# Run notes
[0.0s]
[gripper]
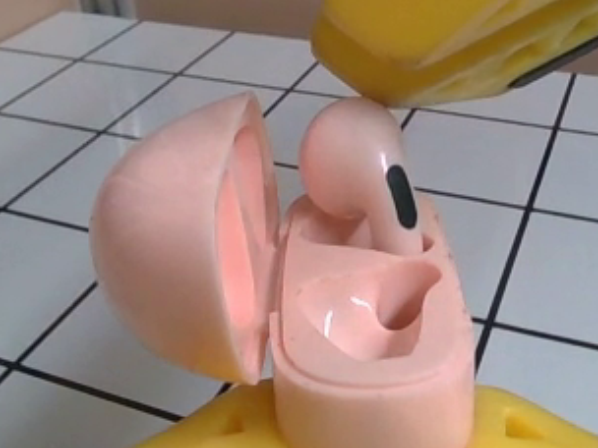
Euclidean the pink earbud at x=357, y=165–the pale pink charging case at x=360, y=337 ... 0.021 m
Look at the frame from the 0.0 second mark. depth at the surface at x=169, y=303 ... 0.072 m
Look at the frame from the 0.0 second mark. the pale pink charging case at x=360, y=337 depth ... 0.084 m
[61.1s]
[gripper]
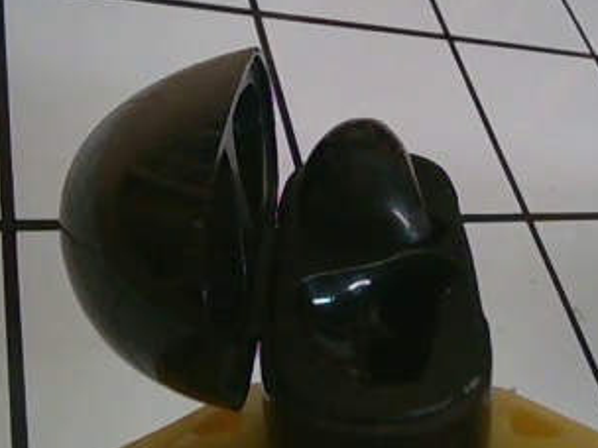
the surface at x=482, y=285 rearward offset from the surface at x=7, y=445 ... 0.088 m
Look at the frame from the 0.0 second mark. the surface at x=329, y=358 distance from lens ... 0.075 m
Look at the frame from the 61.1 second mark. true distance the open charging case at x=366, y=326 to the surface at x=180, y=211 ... 0.021 m
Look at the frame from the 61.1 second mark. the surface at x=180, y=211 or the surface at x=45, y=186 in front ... the surface at x=180, y=211
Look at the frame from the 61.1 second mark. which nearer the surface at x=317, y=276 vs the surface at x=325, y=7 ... the surface at x=317, y=276
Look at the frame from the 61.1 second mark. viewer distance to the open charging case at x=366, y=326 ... 0.075 m
